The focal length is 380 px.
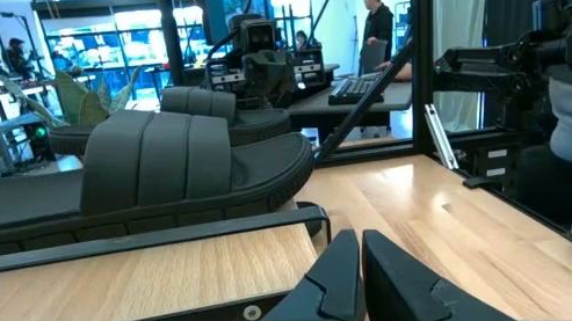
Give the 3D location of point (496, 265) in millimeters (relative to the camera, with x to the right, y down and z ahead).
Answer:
(227, 114, 380)

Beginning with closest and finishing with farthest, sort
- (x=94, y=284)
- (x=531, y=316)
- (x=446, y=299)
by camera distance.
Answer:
(x=446, y=299)
(x=94, y=284)
(x=531, y=316)

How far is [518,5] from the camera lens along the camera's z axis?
267.9 centimetres

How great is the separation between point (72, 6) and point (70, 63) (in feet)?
2.043

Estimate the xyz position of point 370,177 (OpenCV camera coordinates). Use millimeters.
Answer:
(156, 32, 676)

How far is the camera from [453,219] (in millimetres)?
488

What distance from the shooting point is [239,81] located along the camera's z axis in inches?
22.64

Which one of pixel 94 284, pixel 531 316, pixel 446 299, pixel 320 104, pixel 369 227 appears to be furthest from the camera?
pixel 320 104

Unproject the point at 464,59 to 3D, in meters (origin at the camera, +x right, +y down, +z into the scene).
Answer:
(0.416, -0.235, 0.843)

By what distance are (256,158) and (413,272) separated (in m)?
0.199

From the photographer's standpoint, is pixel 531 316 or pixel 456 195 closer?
pixel 531 316

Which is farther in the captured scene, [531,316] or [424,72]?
[424,72]

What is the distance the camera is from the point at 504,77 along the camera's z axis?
0.762 metres

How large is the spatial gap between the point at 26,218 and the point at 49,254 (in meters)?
0.067

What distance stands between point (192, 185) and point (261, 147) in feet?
0.286

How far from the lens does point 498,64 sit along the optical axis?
79.4cm

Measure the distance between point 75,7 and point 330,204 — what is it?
488.7cm

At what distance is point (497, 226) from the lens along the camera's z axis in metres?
0.455

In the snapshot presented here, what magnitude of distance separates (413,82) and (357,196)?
0.292 metres

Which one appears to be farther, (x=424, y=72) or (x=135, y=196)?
(x=424, y=72)

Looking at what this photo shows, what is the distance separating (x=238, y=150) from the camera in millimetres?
295

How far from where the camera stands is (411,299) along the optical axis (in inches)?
2.47

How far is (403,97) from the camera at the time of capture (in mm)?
952
